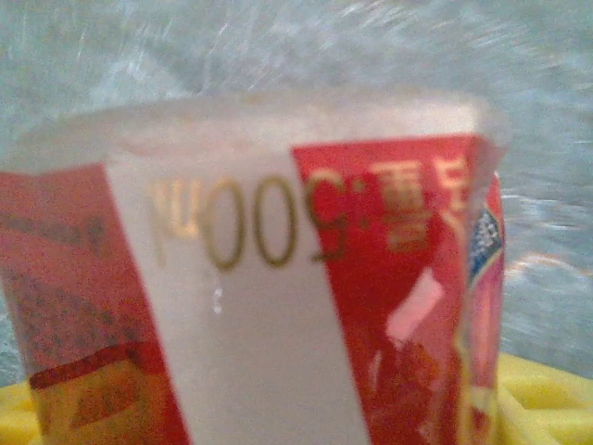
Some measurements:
<question>What's the camera's distance to the spot at (159, 59)?</question>
<answer>13.3 cm</answer>
<question>What's the camera's distance to the spot at (110, 27)?</question>
<answer>12.8 cm</answer>
<question>What's the camera's distance to the spot at (536, 300)?</question>
<answer>18.2 cm</answer>
<question>What's the camera's distance to the spot at (560, 125)?</question>
<answer>18.0 cm</answer>
